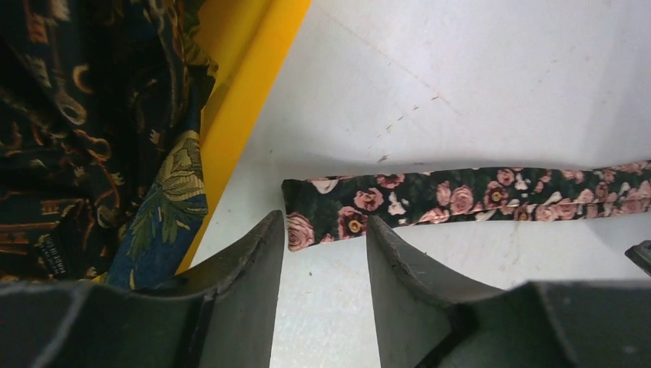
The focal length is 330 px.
- Which lies at the greater depth: the surface at (255,182) or the surface at (213,110)?
- the surface at (255,182)
- Camera distance of the surface at (557,123)?
- 30.2 cm
- From the camera's point of view, is the surface at (222,277) or the surface at (183,119) farther away?
- the surface at (183,119)
